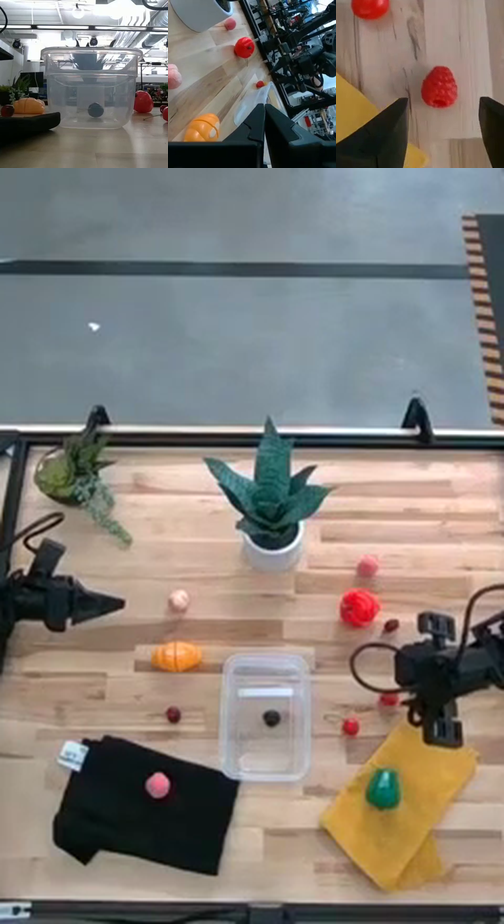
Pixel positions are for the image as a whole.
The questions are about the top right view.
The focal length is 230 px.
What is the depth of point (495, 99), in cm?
15.7
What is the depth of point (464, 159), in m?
0.153
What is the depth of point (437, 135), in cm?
15.5
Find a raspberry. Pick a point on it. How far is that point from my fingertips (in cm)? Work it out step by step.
Where the fingertips would meet: at (446, 107), depth: about 10.9 cm
Raspberry: at (439, 87), depth: about 13.9 cm
Ahead = object depth - fingertip depth = 13.9 - 10.9 = 3.0 cm
Right of the fingertips: about -0.2 cm
Down from the fingertips: about -0.7 cm
Straight-line distance = sqrt(ahead^2 + right^2 + down^2) = sqrt(3.0^2 + (-0.2)^2 + (-0.7)^2) = 3.1 cm
